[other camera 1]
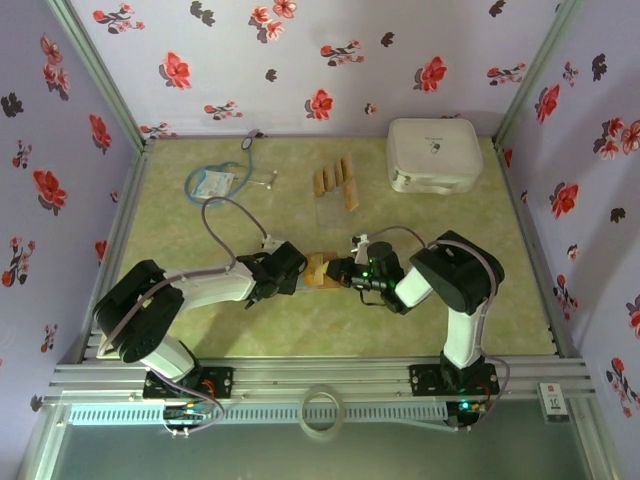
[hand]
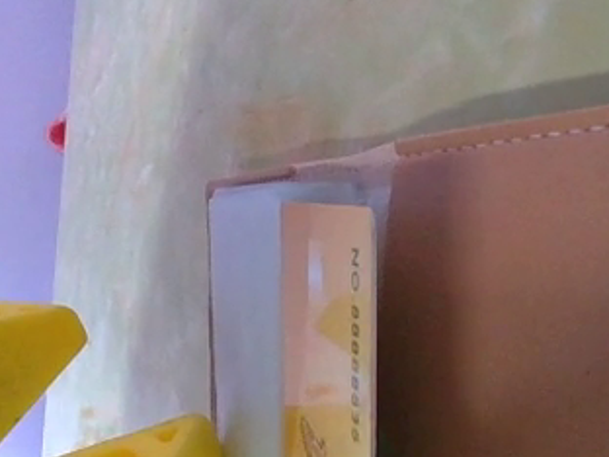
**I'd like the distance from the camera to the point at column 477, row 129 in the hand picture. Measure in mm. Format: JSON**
{"answer_mm": 106}

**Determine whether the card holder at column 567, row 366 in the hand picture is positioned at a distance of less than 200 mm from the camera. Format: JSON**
{"answer": true}

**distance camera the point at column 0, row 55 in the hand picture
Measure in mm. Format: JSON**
{"answer_mm": 651}

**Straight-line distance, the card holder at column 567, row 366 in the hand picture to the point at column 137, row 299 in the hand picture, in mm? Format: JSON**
{"answer_mm": 253}

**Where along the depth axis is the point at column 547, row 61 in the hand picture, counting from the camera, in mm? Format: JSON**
{"answer_mm": 100}

